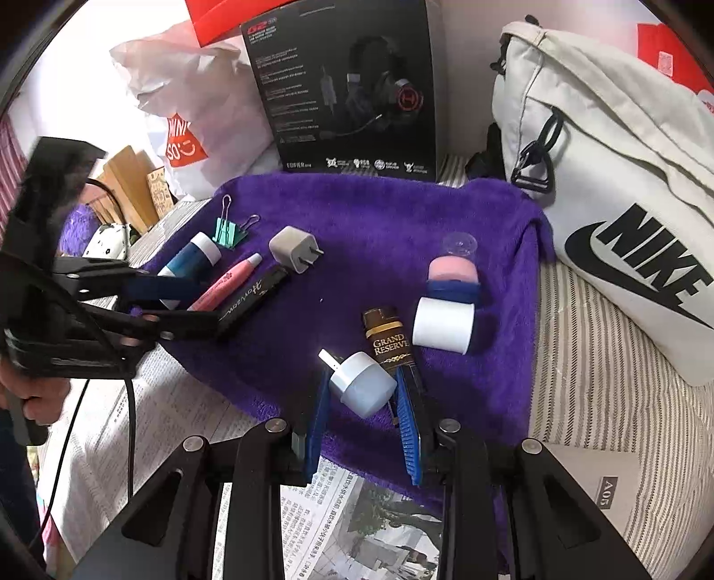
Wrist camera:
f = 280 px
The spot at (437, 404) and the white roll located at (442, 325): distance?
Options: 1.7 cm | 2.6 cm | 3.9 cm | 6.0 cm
6.0 cm
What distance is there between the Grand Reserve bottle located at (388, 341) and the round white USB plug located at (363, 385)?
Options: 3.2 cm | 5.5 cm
5.5 cm
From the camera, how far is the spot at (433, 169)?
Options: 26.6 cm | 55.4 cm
26.6 cm
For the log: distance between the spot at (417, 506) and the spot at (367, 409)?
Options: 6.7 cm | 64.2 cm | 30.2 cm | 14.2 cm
6.7 cm
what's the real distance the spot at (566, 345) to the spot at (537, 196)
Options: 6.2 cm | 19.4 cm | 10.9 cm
10.9 cm
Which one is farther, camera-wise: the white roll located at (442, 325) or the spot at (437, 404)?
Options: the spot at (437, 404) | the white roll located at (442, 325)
the white roll located at (442, 325)
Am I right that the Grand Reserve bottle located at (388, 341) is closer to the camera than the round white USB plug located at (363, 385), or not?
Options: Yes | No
No
